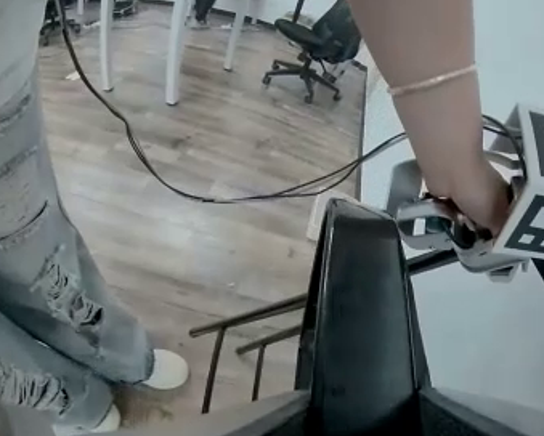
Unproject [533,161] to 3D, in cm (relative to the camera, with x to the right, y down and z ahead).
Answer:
(12.7, -3.8, 7.7)

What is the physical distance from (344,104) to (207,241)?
60.92 inches

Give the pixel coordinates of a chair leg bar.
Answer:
(236, 319)

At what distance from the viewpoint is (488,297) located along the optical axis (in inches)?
10.06

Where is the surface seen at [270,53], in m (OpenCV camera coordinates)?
(-0.105, -1.479, 2.136)

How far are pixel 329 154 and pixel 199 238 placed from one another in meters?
0.869

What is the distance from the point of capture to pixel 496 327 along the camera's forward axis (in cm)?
22.0

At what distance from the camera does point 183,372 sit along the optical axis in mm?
634

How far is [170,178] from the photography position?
1.061m

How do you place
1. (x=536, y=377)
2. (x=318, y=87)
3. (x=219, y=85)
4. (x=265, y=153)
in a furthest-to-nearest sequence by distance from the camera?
1. (x=318, y=87)
2. (x=219, y=85)
3. (x=265, y=153)
4. (x=536, y=377)

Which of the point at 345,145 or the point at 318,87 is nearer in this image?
the point at 345,145

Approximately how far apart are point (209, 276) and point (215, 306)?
0.106 metres

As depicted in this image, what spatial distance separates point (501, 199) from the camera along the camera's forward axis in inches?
4.76

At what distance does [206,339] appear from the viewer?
709 millimetres

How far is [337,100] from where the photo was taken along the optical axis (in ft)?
6.082

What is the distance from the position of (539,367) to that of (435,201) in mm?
275

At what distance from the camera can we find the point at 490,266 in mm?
141

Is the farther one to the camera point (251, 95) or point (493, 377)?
point (251, 95)
